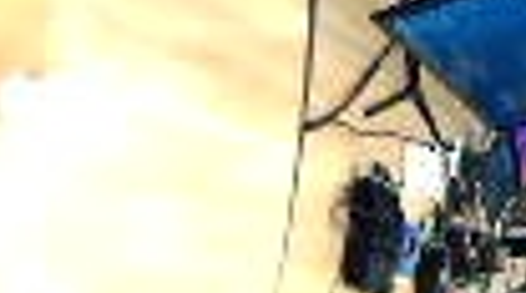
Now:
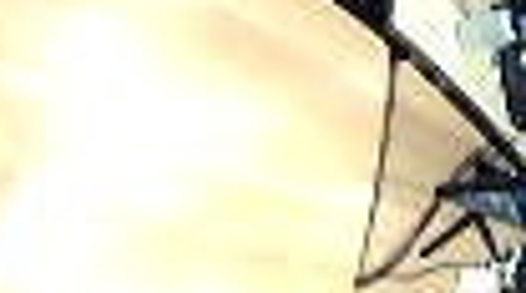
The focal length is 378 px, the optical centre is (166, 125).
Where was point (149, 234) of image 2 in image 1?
[71, 13]
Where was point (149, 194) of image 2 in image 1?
out of view
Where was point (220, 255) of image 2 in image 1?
[151, 47]
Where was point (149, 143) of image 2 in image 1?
out of view
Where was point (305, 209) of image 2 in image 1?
[239, 20]
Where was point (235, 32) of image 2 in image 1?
out of view
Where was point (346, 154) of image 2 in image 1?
out of view
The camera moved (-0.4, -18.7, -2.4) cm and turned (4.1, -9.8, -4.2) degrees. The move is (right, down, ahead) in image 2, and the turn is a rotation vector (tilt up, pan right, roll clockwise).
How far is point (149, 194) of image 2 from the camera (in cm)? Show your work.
Same point in image 1: out of view, so can't triangulate
Estimated depth ~ 36.8 cm
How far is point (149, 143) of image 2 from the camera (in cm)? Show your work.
Same point in image 1: out of view, so can't triangulate
Estimated depth ~ 37.3 cm
